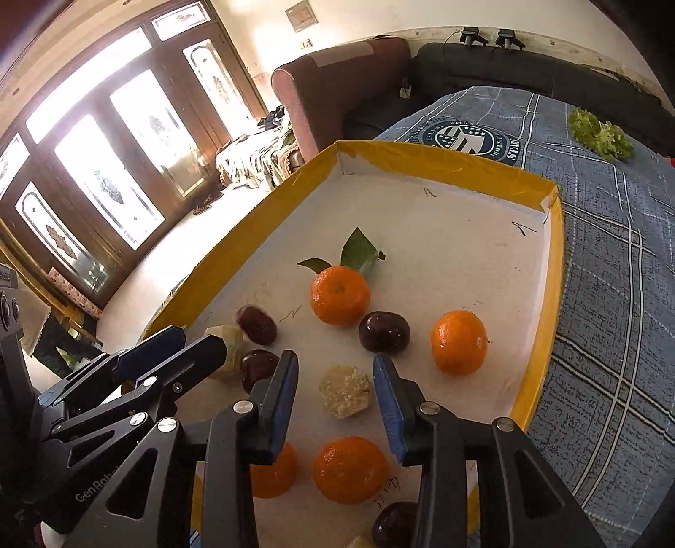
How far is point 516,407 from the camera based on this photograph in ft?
0.297

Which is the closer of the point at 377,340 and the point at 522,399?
the point at 522,399

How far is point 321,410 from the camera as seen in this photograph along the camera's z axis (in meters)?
0.140

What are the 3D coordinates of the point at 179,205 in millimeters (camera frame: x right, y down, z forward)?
(-1742, -974, 2446)

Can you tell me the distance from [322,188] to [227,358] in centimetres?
19.2

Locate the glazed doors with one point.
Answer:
(97, 169)

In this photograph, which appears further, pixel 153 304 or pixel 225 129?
pixel 225 129

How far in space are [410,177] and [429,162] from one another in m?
0.028

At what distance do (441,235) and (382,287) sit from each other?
2.63 inches

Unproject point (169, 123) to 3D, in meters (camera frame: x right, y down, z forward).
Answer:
(-1.748, -1.785, 1.912)

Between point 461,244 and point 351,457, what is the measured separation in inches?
6.40

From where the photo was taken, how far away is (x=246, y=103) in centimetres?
238.1

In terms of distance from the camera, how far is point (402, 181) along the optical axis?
0.236m

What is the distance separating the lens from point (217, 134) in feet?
7.728

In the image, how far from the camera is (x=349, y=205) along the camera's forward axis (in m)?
0.235

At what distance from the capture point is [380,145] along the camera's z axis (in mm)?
227

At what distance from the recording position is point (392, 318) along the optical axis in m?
0.138

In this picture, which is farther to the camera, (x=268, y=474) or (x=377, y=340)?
(x=377, y=340)
